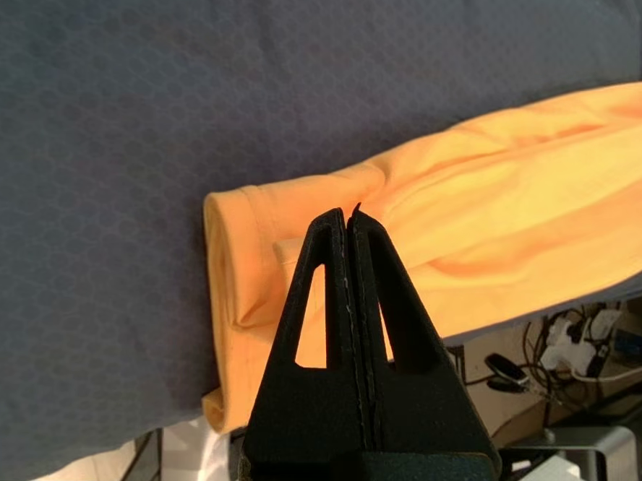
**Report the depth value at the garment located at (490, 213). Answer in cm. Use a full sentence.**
The estimated depth of the garment located at (490, 213) from the camera is 25.3 cm.

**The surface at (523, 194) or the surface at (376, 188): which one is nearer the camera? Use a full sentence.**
Measured from the camera, the closer of the surface at (523, 194) and the surface at (376, 188) is the surface at (376, 188).

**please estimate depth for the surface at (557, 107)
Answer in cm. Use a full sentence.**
The image puts the surface at (557, 107) at a depth of 30.0 cm.

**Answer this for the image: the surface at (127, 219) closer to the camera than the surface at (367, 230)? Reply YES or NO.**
NO

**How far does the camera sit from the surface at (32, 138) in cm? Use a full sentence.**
The range from the camera to the surface at (32, 138) is 16.1 cm.

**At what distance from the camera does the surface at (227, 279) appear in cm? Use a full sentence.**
Looking through the camera, the surface at (227, 279) is about 18.6 cm away.

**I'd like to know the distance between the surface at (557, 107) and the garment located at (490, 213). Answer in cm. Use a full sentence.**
The surface at (557, 107) and the garment located at (490, 213) are 10.2 cm apart.

